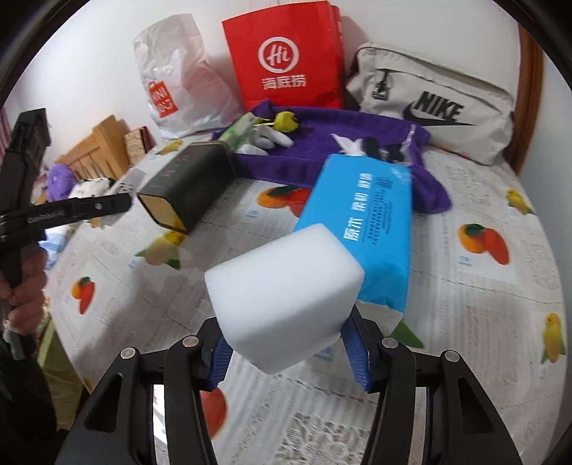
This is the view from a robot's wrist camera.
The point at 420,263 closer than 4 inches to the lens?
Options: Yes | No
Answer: No
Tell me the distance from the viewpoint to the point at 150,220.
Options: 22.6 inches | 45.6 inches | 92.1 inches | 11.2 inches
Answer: 11.2 inches
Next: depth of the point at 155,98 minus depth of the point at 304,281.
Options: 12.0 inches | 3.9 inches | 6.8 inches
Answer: 12.0 inches
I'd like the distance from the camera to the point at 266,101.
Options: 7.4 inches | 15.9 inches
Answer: 15.9 inches
